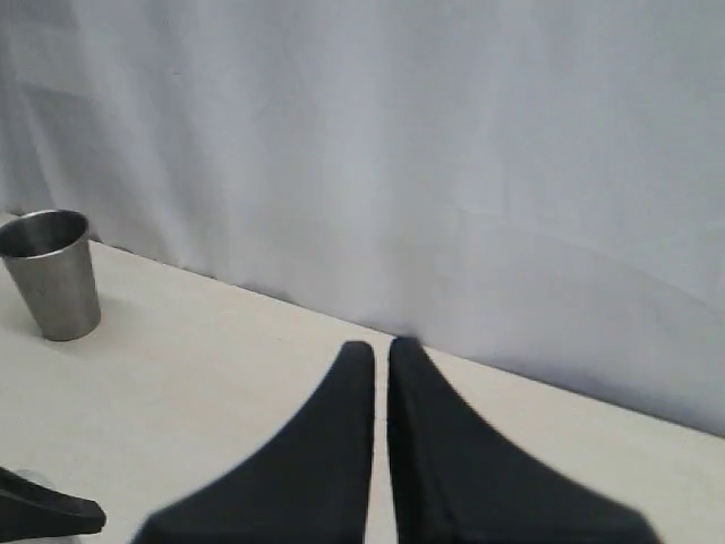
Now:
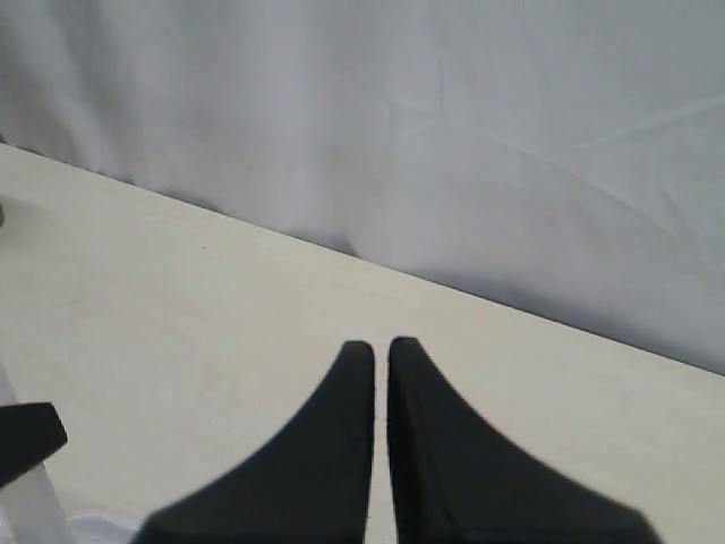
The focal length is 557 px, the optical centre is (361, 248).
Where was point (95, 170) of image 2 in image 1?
[181, 266]
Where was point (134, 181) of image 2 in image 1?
[215, 276]
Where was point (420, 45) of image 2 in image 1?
[482, 157]
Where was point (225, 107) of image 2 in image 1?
[301, 210]
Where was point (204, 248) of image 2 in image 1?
[280, 340]
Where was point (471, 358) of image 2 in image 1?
[545, 452]
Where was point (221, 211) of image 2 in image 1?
[295, 302]
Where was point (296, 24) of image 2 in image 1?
[366, 141]
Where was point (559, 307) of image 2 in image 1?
[631, 396]
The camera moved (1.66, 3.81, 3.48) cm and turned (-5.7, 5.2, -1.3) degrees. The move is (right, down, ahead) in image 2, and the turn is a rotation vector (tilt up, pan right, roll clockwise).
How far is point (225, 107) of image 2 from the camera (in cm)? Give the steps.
Match in image 1: (301, 210)
Lens distortion: small
With the camera's turn undone = (301, 210) rotated by (5.7, -5.2, 1.3) degrees = (250, 151)
Shift in y = 151 - 107 = 44 px
Pixels from centre = 151 - 248 = -97 px
Depth = (focal length * move down - pixels from centre * move ahead) / shift = (557 * 3.81 - (-97) * 3.48) / 44 = (2122.17 - (-337.56)) / 44 = 2459.73 / 44 = 55.9 cm
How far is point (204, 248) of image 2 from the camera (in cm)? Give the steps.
Match in image 1: (280, 340)
Lens distortion: small
With the camera's turn undone = (280, 340) rotated by (5.7, -5.2, 1.3) degrees = (227, 282)
Shift in y = 282 - 248 = 34 px
Pixels from centre = 282 - 248 = 34 px
Depth = (focal length * move down - pixels from centre * move ahead) / shift = (557 * 3.81 - 34 * 3.48) / 34 = (2122.17 - 118.32) / 34 = 2003.85 / 34 = 58.9 cm
